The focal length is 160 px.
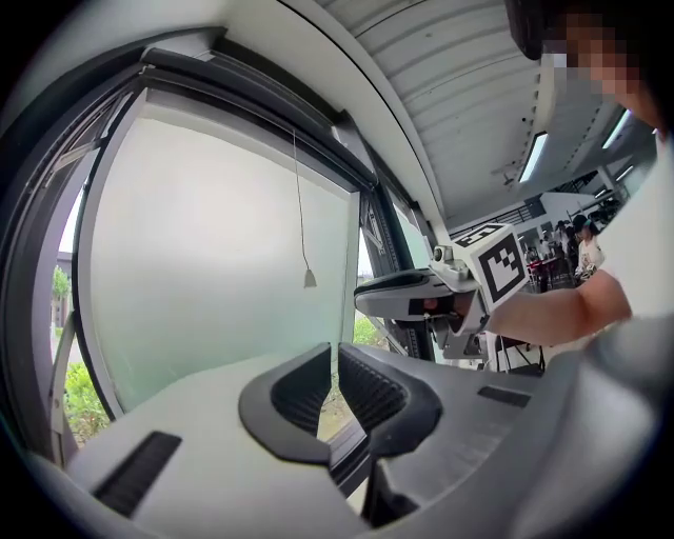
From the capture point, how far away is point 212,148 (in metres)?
0.274

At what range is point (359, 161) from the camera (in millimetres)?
531

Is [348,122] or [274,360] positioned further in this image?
[348,122]

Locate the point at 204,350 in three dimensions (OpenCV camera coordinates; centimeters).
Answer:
(-30.9, 19.6, 28.9)

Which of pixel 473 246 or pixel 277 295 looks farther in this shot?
pixel 277 295

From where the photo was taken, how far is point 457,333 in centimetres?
13.3

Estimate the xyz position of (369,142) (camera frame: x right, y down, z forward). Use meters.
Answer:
(0.287, -1.074, 1.145)

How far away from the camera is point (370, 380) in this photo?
7.3 centimetres

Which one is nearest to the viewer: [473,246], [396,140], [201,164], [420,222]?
[473,246]

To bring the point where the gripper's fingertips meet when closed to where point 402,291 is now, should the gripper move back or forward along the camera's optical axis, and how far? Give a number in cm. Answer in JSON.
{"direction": "forward", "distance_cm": 5.7}

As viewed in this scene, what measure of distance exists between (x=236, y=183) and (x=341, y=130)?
0.879 m

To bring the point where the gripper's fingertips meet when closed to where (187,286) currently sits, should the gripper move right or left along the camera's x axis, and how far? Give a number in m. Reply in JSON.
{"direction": "left", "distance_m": 0.327}

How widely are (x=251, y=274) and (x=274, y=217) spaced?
17.0cm

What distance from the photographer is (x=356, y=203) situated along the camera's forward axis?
0.659 m

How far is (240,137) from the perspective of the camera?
312mm

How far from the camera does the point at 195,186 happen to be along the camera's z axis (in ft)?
0.868

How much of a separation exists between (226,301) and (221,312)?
2.9 centimetres

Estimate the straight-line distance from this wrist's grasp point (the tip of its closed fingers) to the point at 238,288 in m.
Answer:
0.352

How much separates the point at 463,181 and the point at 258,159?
10.757 ft

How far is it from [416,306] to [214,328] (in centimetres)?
41.7

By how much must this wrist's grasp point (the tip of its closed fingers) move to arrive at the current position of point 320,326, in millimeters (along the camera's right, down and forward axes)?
(-64, 169, 462)

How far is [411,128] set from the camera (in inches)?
43.21

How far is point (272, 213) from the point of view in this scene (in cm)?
41.6

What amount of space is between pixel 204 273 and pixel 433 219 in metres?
3.574

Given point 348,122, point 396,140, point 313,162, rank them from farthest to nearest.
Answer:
point 396,140
point 348,122
point 313,162

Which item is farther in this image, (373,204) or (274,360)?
(373,204)

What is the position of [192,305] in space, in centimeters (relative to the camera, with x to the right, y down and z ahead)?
(-31.7, 8.5, 27.7)
